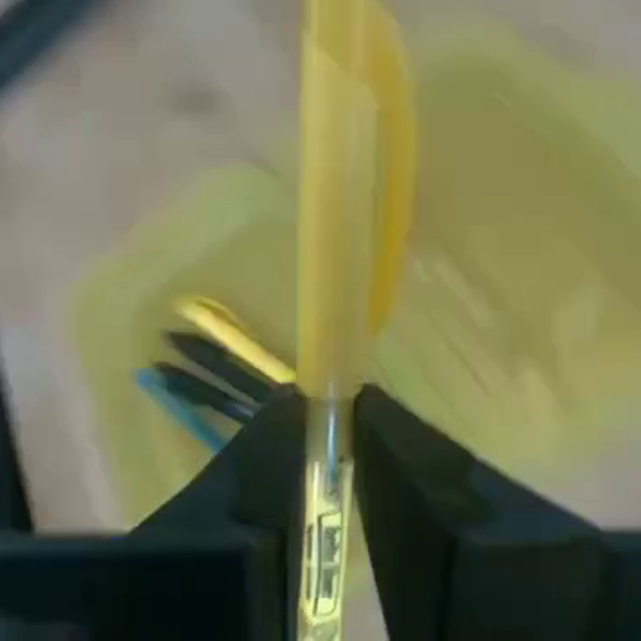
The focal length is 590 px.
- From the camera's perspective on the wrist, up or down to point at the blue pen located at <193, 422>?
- To aim directly at the blue pen located at <193, 422>, the end effector must shift, in its own camera frame, down.
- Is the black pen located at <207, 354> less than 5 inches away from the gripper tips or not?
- no
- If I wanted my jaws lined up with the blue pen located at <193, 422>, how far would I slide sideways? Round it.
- Seen from the wrist camera, the blue pen located at <193, 422> is offset from the fingertips by 2 inches to the left.
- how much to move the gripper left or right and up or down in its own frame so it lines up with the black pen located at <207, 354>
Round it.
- The alignment correction needed for the black pen located at <207, 354> in the end effector's frame is 2 inches to the left and 3 inches down.
